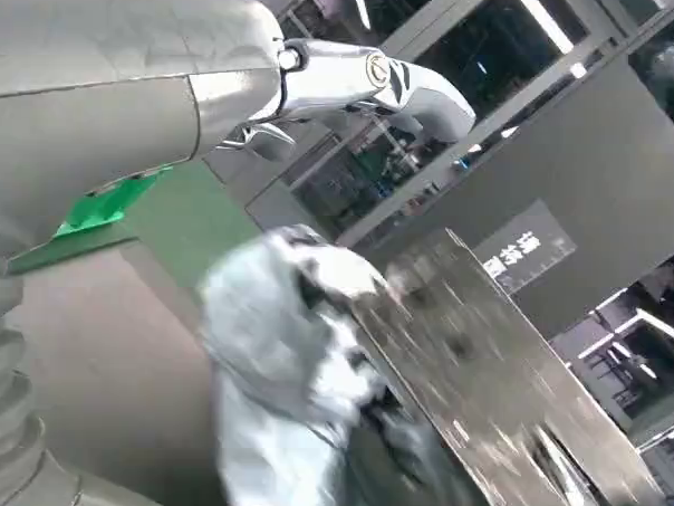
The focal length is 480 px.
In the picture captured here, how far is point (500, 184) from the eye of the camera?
350mm

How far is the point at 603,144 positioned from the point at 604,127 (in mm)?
12

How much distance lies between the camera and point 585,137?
34.0 cm

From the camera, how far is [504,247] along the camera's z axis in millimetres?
355

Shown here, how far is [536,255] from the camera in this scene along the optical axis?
1.160ft

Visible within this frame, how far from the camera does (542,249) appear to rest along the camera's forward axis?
1.157ft

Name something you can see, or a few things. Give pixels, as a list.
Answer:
- parcel (277, 341)

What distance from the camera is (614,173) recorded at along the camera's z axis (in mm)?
340

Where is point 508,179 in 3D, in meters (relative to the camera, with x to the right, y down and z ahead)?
(0.127, -0.054, 0.349)

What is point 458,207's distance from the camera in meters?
0.355

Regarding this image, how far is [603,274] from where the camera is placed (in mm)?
353

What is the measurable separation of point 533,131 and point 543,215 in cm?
6.2

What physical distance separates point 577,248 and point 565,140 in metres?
0.081

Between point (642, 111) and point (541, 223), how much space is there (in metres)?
0.106

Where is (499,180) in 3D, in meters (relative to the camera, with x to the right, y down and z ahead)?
(0.120, -0.054, 0.350)
